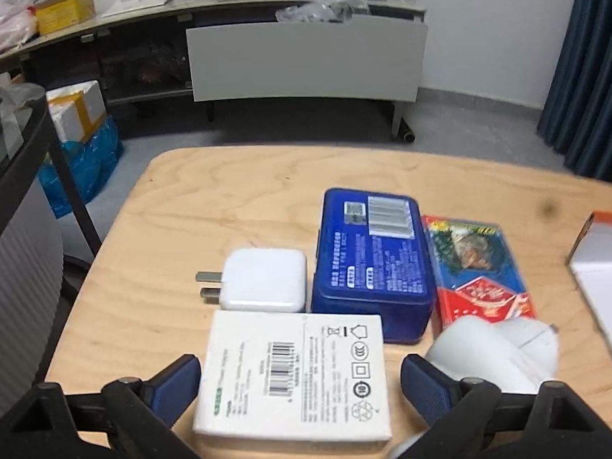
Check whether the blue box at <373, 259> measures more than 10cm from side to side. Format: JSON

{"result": false}

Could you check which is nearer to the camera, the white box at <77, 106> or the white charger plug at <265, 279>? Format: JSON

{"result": "white charger plug"}

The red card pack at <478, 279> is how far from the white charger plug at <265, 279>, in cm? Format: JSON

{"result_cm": 11.8}

